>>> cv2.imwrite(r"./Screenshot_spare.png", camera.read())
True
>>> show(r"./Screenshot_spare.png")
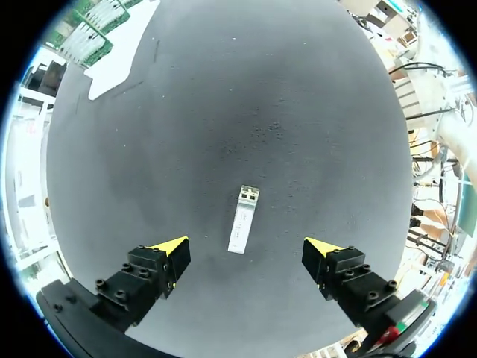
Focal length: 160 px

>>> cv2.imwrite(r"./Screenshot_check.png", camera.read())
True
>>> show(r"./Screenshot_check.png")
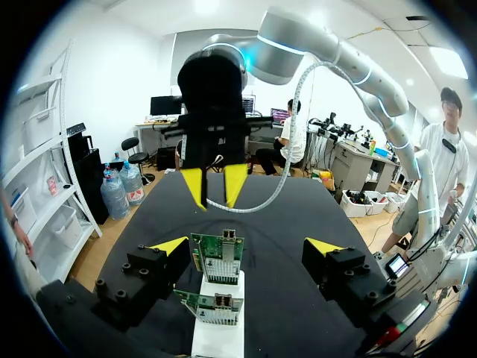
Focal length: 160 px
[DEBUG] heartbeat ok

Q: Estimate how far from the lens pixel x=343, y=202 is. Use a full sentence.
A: The distance between the lens and pixel x=343, y=202 is 165.0 centimeters.
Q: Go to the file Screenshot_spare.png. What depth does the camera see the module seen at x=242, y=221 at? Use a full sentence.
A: The module seen at x=242, y=221 sits 11.6 centimeters from the camera.
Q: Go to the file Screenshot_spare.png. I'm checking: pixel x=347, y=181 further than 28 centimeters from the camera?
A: nope
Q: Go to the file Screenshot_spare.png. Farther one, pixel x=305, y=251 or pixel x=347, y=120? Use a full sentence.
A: Comparing how far pixel x=305, y=251 and pixel x=347, y=120 are from the camera, the farther is pixel x=347, y=120.
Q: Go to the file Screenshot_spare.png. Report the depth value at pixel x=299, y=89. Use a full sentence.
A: Relative to the camera, pixel x=299, y=89 sits at a depth of 11.6 centimeters.
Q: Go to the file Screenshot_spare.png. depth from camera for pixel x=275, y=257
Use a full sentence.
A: The image puts pixel x=275, y=257 at a depth of 12.2 centimeters.
